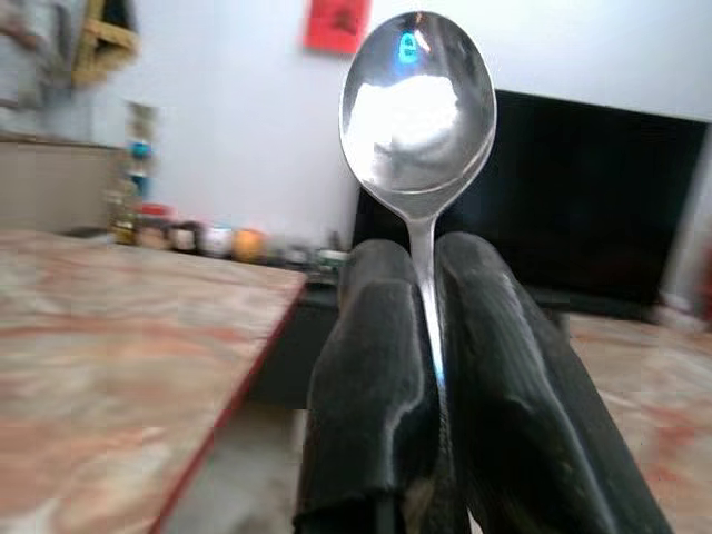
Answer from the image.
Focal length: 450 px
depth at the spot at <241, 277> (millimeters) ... 884
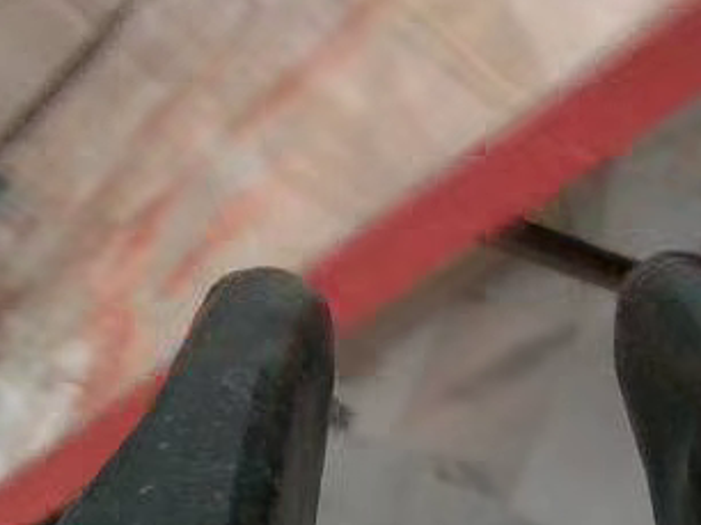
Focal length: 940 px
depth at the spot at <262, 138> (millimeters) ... 343
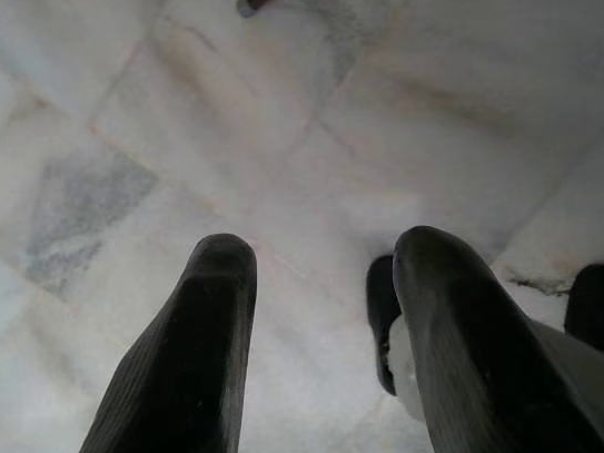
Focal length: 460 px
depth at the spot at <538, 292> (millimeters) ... 623
